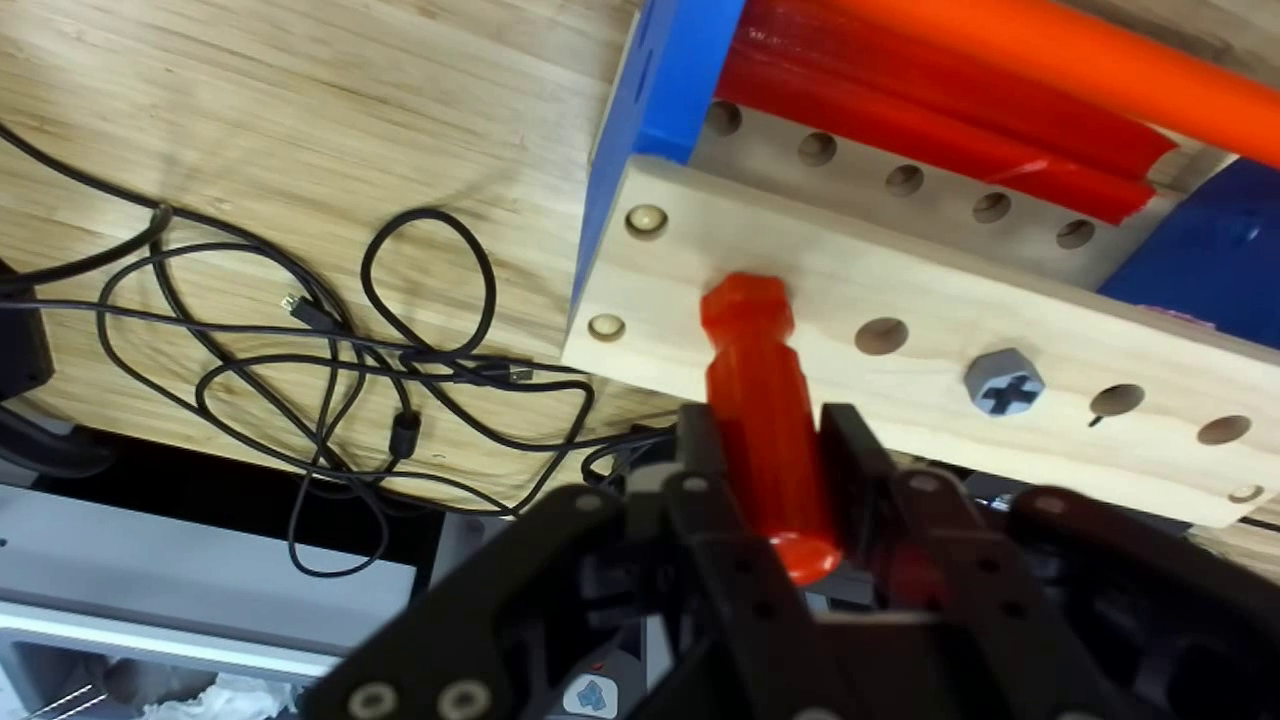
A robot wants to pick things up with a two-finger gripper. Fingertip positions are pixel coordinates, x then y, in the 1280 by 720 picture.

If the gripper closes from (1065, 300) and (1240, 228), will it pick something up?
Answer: No

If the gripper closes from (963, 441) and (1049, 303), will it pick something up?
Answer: Yes

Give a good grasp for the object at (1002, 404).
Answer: [[932, 405], [1073, 348]]

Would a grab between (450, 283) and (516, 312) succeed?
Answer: Yes

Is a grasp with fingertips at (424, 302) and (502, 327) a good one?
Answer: Yes

